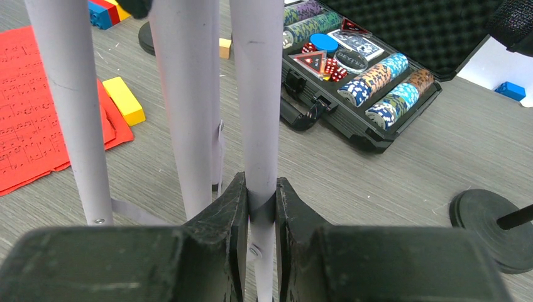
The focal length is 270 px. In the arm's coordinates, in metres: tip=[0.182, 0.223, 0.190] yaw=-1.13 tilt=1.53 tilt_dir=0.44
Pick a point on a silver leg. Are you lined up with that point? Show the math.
Silver leg: at (58, 16)
Spot straight below the gripper: (243, 268)
Gap right in the picture ≈ -0.067 m
Gap up in the picture ≈ -0.002 m
Picture right, in the arm's axes = (cos(yaw), sin(yaw)) = (cos(-1.13), sin(-1.13)) = (0.427, -0.904)
Picture up, in the arm's axes = (-sin(yaw), cos(yaw)) = (0.904, 0.427)
Move = gap right × picture right + gap up × picture up = -0.067 × (0.427, -0.904) + (-0.002) × (0.904, 0.427) = (-0.030, 0.060) m
New position = tip + move = (0.182, 0.223) + (-0.030, 0.060) = (0.152, 0.283) m
Length of the move = √((-0.030)² + 0.060²) = 0.067 m
Lined up (within 0.02 m)? 0.067 ≥ 0.02, so no
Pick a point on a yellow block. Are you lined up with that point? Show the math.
Yellow block: at (119, 92)
Spot straight below the gripper: (243, 268)
Gap right in the picture ≈ -0.188 m
Gap up in the picture ≈ 0.216 m
Picture right, in the arm's axes = (cos(yaw), sin(yaw)) = (cos(-1.13), sin(-1.13)) = (0.427, -0.904)
Picture up, in the arm's axes = (-sin(yaw), cos(yaw)) = (0.904, 0.427)
Move = gap right × picture right + gap up × picture up = -0.188 × (0.427, -0.904) + 0.216 × (0.904, 0.427) = (0.115, 0.262) m
New position = tip + move = (0.182, 0.223) + (0.115, 0.262) = (0.297, 0.485) m
Length of the move = √(0.115² + 0.262²) = 0.286 m
Lined up (within 0.02 m)? 0.286 ≥ 0.02, so no
